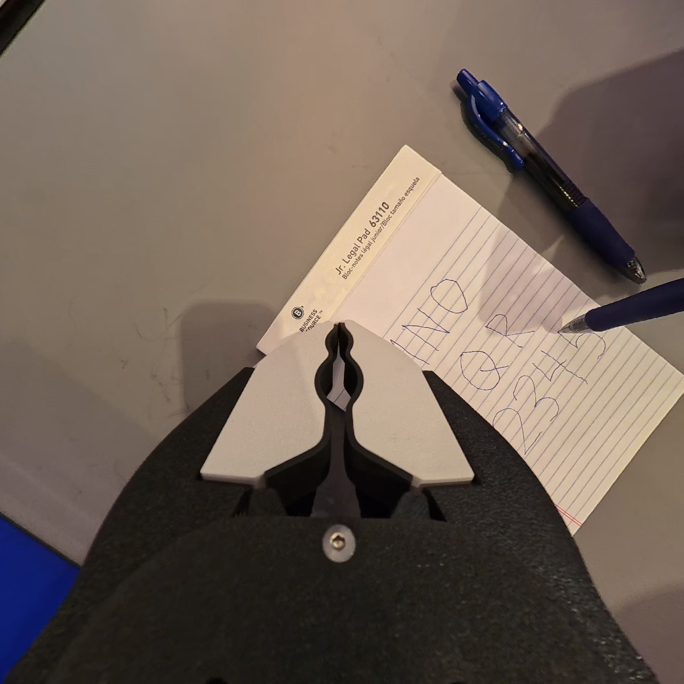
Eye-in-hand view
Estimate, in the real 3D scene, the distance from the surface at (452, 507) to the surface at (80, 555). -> approx. 19.8 centimeters
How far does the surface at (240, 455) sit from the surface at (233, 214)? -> approx. 12.3 centimeters
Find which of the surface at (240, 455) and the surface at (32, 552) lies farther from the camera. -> the surface at (32, 552)
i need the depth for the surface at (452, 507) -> approx. 5.9 centimeters
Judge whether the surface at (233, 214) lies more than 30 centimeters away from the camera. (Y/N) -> N
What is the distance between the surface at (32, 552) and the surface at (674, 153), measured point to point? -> approx. 39.1 centimeters
